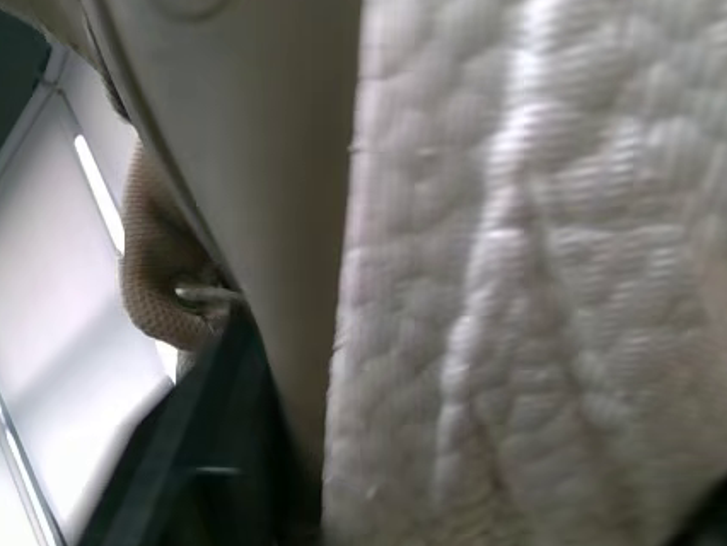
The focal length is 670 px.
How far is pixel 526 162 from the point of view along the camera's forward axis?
6.7 cm

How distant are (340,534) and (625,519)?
0.03m

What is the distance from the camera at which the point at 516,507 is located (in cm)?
6.5

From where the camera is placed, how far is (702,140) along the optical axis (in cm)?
6.3

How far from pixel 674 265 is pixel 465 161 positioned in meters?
0.02

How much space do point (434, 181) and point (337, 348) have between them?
2.0 cm

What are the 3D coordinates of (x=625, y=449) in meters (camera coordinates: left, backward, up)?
(-0.025, -0.062, -0.017)

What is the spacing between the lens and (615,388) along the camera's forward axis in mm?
64

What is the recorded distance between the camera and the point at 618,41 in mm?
62

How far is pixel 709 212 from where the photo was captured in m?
0.07

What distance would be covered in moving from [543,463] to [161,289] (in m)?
0.06

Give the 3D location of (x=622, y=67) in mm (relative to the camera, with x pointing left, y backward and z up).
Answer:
(-25, -62, 20)

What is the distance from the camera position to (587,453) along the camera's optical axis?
6.2cm

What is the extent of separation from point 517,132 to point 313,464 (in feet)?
0.13

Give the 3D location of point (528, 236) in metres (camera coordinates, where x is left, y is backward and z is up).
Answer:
(-0.017, -0.068, 0.004)

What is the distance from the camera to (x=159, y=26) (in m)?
0.07

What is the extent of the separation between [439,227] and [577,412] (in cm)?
2.3

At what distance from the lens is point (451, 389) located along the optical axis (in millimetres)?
62
